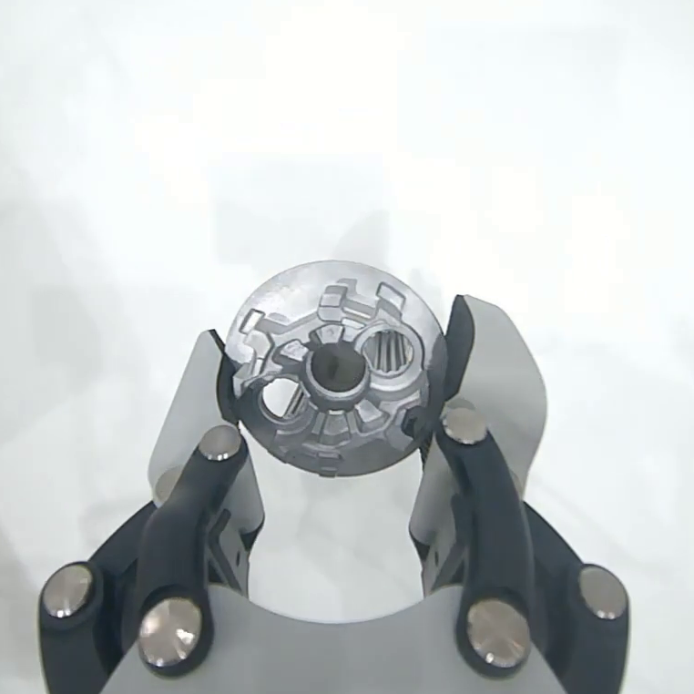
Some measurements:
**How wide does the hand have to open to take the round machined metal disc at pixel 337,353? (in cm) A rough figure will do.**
5

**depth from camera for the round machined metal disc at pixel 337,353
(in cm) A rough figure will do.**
10

